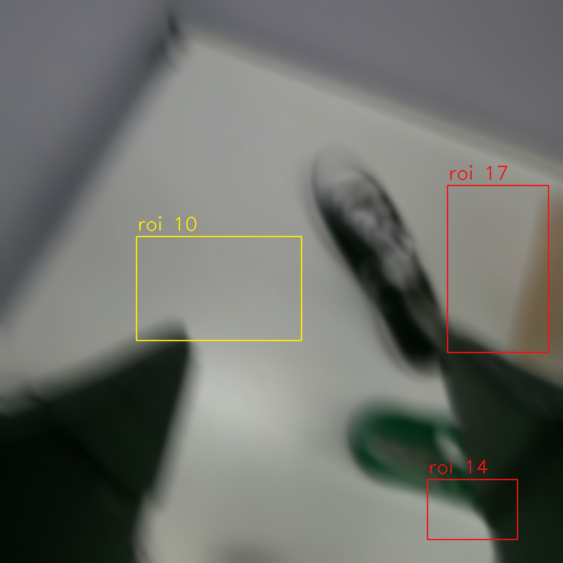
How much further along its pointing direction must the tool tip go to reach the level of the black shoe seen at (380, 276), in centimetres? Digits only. 21.1
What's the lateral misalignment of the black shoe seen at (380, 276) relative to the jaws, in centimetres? right 5.2
